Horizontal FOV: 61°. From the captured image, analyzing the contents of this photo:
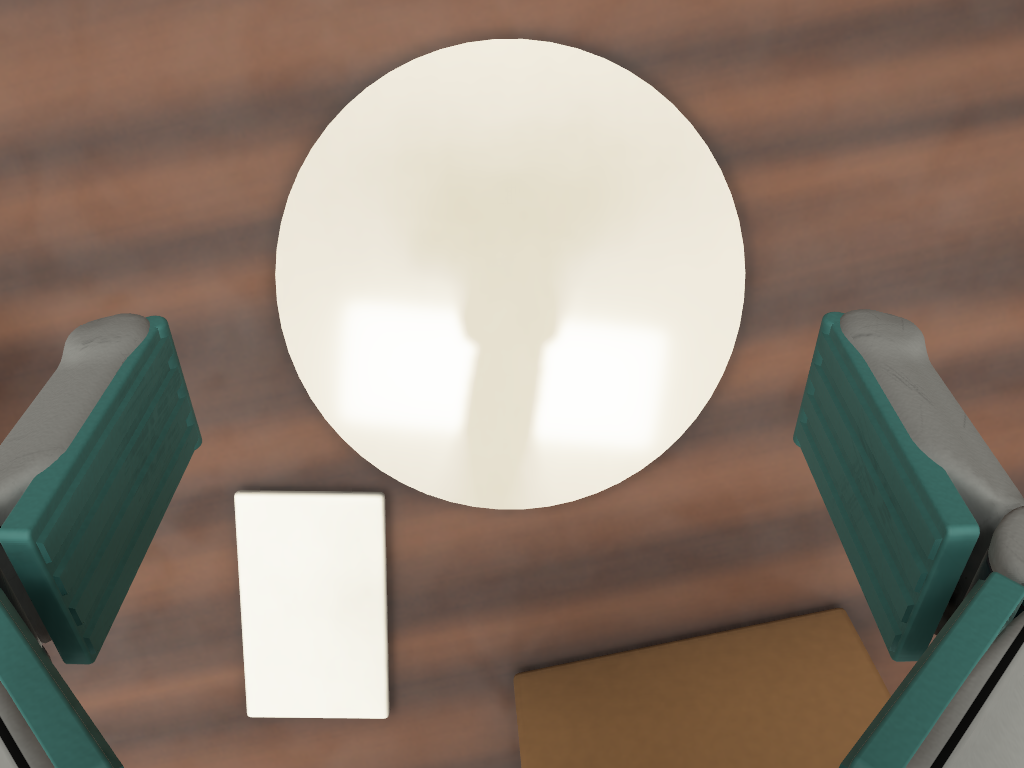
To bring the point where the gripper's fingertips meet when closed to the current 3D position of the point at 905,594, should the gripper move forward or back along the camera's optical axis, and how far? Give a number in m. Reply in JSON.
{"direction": "back", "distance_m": 0.033}

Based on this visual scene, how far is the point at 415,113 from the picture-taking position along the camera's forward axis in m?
0.314

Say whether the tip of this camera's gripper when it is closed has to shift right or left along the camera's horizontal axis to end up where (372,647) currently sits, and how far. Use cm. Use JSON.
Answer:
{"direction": "left", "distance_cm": 5.5}

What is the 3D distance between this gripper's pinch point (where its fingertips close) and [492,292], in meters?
0.194

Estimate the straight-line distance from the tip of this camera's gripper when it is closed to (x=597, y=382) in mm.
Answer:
202

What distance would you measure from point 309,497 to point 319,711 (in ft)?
0.310

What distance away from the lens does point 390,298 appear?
328 mm

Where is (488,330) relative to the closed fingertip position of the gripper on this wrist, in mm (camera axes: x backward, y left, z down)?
(-194, 6, -19)

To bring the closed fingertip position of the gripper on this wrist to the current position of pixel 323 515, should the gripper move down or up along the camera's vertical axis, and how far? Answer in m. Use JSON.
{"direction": "down", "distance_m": 0.054}

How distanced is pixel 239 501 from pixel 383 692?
0.100 m

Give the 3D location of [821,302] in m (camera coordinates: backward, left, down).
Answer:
(-0.334, -0.119, -0.031)

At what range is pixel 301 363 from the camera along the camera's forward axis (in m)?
0.334

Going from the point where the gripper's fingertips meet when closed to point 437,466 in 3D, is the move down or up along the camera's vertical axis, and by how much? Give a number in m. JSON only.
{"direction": "down", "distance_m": 0.034}

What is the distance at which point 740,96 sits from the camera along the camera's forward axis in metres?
0.318

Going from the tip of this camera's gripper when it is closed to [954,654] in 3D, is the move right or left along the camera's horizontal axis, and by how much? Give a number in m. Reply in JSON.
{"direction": "right", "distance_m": 0.044}

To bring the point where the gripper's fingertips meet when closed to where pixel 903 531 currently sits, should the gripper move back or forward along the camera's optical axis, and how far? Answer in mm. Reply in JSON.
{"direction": "back", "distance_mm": 33}

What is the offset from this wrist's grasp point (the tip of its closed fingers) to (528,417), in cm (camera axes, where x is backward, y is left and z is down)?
(-20.2, -0.9, 1.4)

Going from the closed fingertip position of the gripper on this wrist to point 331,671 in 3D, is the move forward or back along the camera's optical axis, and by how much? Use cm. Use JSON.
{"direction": "forward", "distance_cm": 22.6}

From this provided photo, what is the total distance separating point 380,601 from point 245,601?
55mm

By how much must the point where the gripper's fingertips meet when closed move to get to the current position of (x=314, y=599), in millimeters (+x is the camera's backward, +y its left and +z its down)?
(-219, 78, 89)
